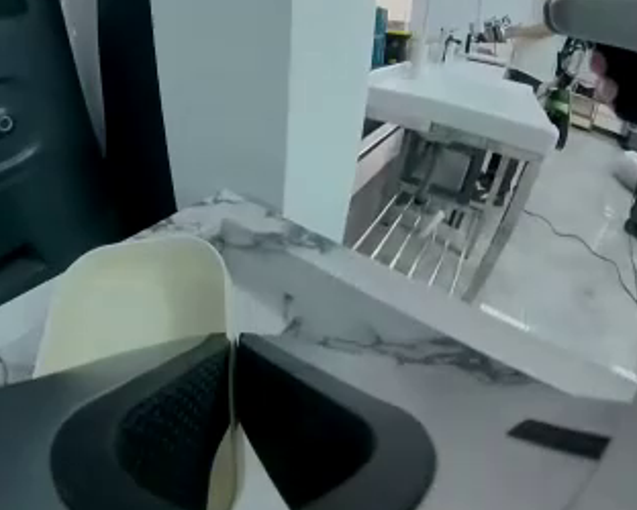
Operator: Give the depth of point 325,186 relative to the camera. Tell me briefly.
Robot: The camera is separated from point 325,186 by 0.432m.
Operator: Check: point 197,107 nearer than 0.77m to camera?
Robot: Yes.
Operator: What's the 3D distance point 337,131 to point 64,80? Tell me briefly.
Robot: Straight-line distance, point 337,131 to point 64,80: 0.424m.
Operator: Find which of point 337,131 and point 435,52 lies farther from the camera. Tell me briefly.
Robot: Given point 337,131 and point 435,52, the farther one from the lens is point 435,52.
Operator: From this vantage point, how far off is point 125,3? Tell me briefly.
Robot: The range from the camera to point 125,3 is 0.373m.
